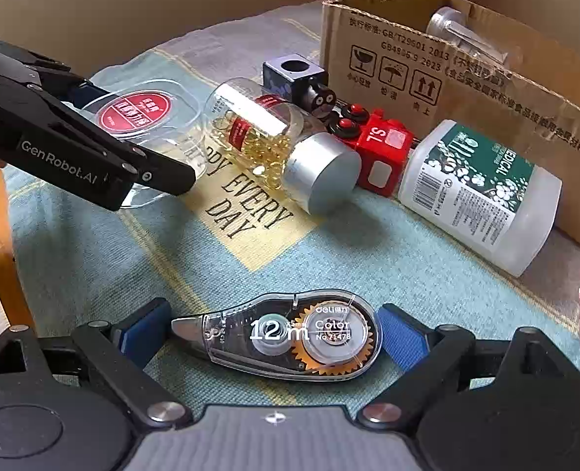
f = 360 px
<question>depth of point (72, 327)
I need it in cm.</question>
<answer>15 cm</answer>
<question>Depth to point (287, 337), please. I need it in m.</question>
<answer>0.13 m</answer>
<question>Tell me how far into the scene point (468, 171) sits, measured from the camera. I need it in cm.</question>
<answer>17 cm</answer>
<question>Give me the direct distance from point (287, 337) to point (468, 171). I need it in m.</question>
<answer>0.12 m</answer>
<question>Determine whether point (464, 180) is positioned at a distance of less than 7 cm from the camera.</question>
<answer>No</answer>
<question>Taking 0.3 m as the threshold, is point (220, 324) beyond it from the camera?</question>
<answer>No</answer>
